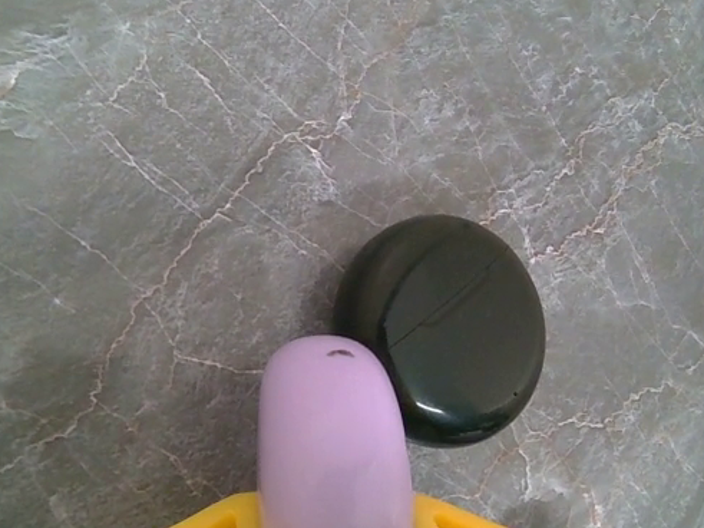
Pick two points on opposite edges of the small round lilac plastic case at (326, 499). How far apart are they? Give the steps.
Physical span: about 1.9 cm
Opposite edges: (260, 499), (413, 499)
Apparent span = 413 - 260 = 153 px
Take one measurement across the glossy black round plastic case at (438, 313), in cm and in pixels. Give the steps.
Physical span: about 4.7 cm
Opposite edges: (380, 234), (514, 418)
Apparent span = sqrt((514 - 380)^2 + (418 - 234)^2) = 228 px
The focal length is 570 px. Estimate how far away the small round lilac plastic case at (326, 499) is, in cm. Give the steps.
Depth = focal length * physical span / apparent span = 570 * 1.9 / 153 = 7.1 cm
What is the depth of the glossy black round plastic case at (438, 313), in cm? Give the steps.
Depth = focal length * physical span / apparent span = 570 * 4.7 / 228 = 11.8 cm
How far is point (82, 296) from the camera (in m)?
0.102
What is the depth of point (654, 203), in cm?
17.8
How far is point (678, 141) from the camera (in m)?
0.189
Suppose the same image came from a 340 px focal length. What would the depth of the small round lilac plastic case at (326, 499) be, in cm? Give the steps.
Depth = focal length * physical span / apparent span = 340 * 1.9 / 153 = 4.2 cm
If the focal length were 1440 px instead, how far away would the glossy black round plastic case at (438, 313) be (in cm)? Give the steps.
Depth = focal length * physical span / apparent span = 1440 * 4.7 / 228 = 29.7 cm
